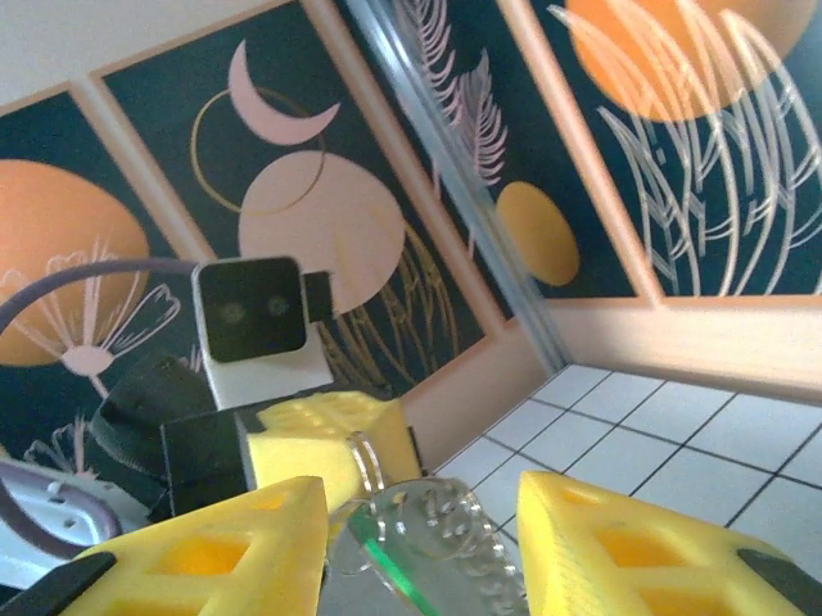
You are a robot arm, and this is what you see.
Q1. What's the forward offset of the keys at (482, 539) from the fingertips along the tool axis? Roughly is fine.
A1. 1 in

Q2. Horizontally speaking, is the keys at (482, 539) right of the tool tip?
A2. yes

